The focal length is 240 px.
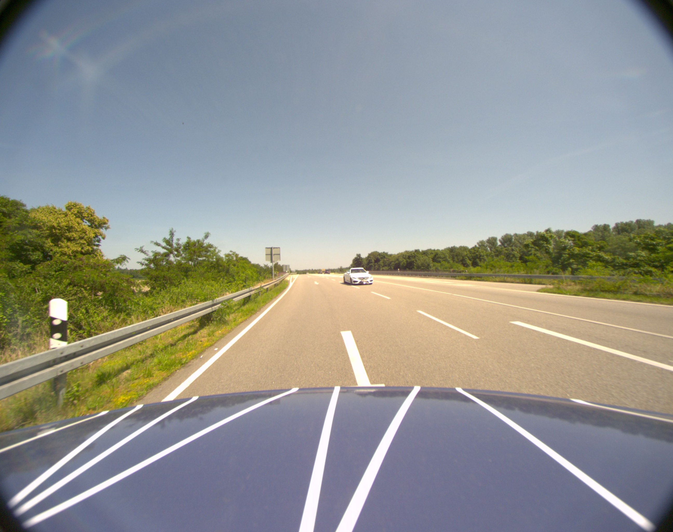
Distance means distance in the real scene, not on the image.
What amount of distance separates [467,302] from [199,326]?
9.71m

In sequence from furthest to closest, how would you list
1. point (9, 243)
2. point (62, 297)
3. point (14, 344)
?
point (9, 243) → point (62, 297) → point (14, 344)

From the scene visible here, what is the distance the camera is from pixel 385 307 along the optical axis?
30.2 feet

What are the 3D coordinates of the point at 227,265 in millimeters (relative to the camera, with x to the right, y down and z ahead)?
(-10106, -271, 21630)

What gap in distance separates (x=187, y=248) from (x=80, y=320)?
17732mm

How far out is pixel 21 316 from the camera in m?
5.54

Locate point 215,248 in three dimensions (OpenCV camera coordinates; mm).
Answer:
(-12357, -2036, 23821)

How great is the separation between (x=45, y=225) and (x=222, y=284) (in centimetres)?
1601

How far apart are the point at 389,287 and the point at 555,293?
8.61 metres

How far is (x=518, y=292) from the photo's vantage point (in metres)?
12.5

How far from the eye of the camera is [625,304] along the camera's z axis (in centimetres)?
820

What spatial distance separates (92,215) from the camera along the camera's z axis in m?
23.1

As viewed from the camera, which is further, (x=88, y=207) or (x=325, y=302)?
(x=88, y=207)

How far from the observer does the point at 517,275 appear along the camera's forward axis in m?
20.9

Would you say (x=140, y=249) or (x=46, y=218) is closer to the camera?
(x=140, y=249)

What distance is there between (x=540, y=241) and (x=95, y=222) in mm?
45512

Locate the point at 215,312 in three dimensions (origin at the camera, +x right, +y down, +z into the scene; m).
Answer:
(-3.41, 1.21, 6.57)

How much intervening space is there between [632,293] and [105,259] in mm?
36358

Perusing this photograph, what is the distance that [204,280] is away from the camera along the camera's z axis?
616 inches

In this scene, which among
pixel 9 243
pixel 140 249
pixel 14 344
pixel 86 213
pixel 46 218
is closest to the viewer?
pixel 14 344

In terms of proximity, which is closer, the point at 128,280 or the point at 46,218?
the point at 128,280

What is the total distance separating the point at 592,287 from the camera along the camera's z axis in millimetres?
10148

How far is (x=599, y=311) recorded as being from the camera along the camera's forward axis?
730cm
